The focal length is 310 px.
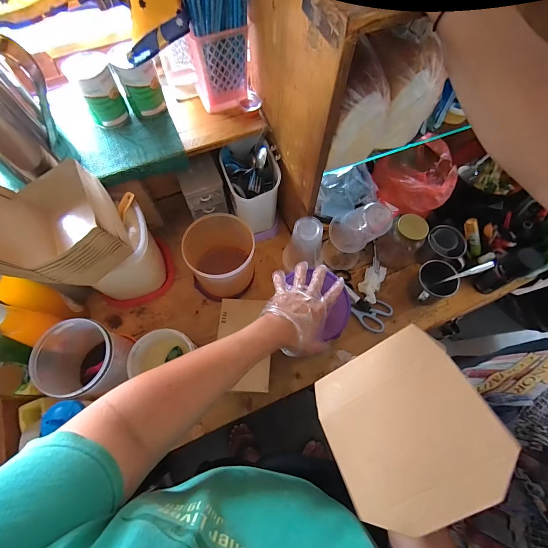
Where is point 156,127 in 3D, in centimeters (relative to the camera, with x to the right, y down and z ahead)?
(-23.9, -29.7, 62.6)

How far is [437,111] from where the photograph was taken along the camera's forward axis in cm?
56.3

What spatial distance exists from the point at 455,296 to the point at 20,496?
80.2 cm

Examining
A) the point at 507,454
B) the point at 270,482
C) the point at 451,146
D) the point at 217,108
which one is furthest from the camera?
the point at 451,146

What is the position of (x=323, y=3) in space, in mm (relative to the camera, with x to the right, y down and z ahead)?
(54, -296, 337)

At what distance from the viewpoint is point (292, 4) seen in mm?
393

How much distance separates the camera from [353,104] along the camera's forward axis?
0.426m

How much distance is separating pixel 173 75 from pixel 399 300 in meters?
0.720

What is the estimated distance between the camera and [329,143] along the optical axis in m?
0.469

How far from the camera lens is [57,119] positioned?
98.0cm

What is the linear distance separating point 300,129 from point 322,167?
0.071 meters

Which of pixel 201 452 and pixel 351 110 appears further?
pixel 201 452

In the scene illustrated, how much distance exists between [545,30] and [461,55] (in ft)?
1.328

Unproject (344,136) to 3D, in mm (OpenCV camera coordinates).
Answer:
(105, -205, 460)

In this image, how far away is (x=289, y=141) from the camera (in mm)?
572

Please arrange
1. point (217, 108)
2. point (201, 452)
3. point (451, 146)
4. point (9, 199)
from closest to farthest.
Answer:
1. point (9, 199)
2. point (217, 108)
3. point (451, 146)
4. point (201, 452)

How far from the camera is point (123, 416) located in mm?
315

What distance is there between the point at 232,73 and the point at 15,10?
0.367m

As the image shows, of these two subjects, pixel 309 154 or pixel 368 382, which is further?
pixel 309 154

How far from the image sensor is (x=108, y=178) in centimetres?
58.0

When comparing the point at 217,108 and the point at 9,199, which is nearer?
the point at 9,199

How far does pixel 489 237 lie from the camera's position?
709 mm

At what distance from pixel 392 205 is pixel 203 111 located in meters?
0.480
